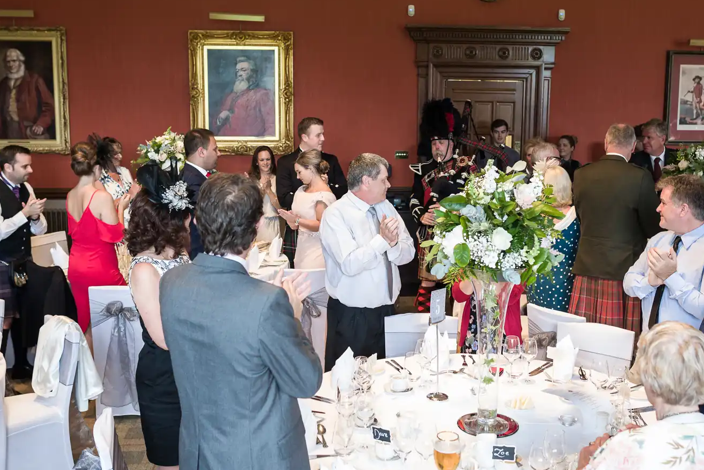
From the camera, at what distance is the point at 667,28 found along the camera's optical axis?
8913 millimetres

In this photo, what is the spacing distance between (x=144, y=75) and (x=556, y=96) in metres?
4.93

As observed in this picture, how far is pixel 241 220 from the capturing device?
2.19 m

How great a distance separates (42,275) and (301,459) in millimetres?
4034

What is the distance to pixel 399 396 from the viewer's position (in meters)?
3.13

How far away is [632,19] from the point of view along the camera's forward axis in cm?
887

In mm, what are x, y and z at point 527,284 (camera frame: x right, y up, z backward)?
(759, -214, -3166)

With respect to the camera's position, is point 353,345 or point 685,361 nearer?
point 685,361

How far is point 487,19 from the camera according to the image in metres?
8.77

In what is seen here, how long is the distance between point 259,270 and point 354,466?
328 centimetres

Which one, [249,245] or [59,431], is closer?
[249,245]

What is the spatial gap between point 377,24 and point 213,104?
215cm

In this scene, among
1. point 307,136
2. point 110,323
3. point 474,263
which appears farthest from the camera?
point 307,136

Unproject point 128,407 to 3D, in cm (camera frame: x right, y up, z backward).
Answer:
(-149, -115, -510)

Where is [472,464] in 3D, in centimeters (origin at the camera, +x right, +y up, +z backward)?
(40, -76, -242)

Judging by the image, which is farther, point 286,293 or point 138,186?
point 138,186

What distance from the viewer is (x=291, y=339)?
6.98 feet

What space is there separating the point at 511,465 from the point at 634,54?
774 centimetres

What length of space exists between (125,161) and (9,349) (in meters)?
3.60

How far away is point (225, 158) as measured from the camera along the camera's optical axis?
903 centimetres

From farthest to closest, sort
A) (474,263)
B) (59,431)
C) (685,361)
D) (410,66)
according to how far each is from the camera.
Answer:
(410,66) > (59,431) > (474,263) > (685,361)

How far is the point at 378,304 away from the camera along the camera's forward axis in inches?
172

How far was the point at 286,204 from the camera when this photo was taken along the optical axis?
25.9ft
